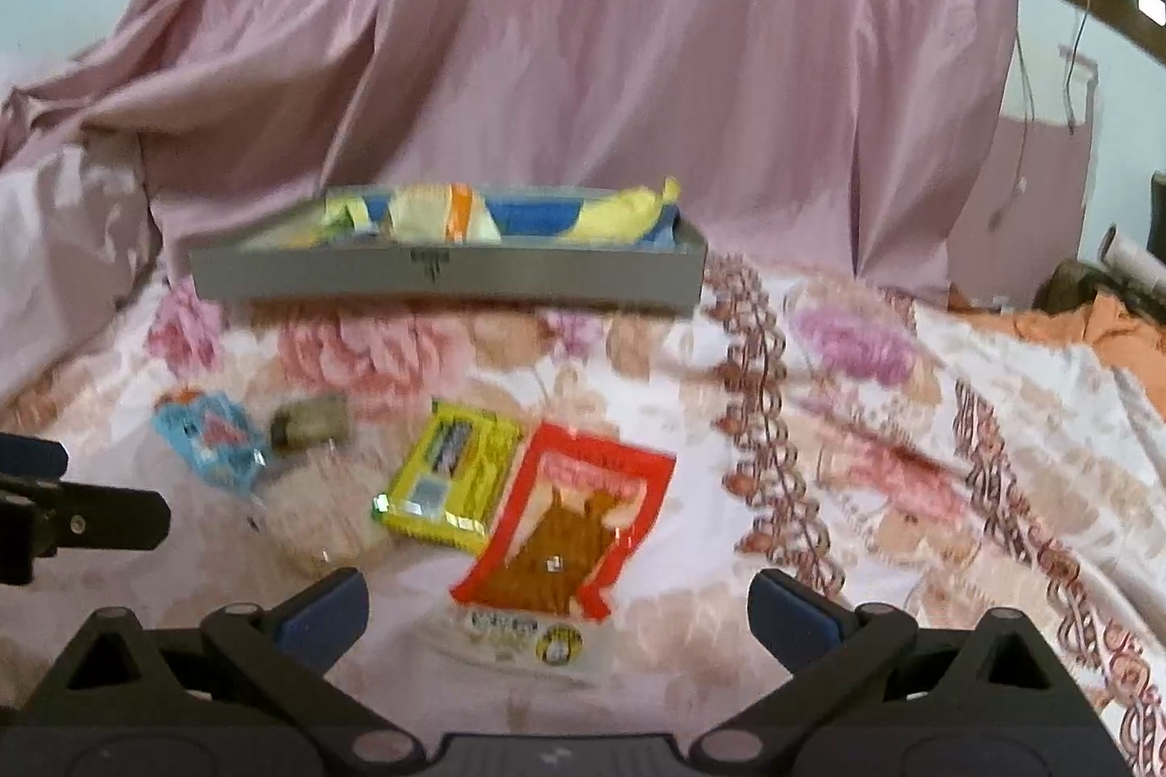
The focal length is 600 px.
Should a gripper that must stay clear of the light blue packet @ 213,439 avoid moving left from the red packet @ 566,532, as seen by the camera?
A) no
B) yes
=> B)
Would the test x < width / 2 evaluate to true for the light blue packet @ 213,439?
A) no
B) yes
=> B)
